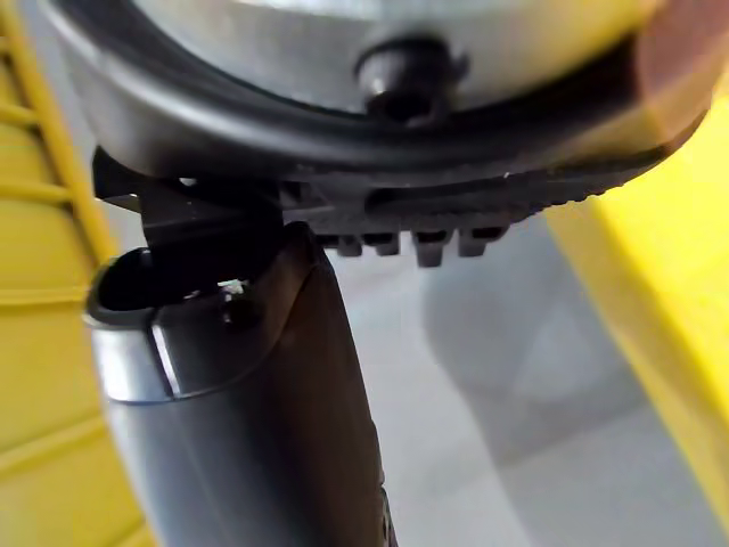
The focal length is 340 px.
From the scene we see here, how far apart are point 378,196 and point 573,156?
0.039 m

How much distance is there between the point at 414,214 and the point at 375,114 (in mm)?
33

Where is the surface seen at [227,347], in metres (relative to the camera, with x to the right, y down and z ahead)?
(-0.021, 0.010, 0.051)

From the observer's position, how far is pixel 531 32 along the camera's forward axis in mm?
49

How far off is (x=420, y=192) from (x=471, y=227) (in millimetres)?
21

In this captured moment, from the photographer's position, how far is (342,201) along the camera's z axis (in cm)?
7.5

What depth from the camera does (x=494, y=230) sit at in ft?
0.309

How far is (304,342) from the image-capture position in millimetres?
63

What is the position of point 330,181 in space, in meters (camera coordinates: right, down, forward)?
(-0.008, -0.018, 0.065)

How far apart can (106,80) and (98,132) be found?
0.051ft

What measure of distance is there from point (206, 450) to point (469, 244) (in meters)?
0.081

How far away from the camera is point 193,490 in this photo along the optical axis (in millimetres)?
58

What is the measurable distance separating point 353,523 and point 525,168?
8.1cm

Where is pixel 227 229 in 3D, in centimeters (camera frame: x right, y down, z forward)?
(-3.0, -1.0, 7.1)

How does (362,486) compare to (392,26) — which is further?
(362,486)

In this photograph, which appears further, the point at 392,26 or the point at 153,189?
the point at 153,189

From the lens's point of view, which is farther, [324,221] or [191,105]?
[324,221]

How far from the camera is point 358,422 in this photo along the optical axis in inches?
3.02

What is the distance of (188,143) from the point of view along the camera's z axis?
6.1 centimetres

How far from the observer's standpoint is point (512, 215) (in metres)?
0.087

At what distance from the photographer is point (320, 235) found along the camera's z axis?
9.3 cm
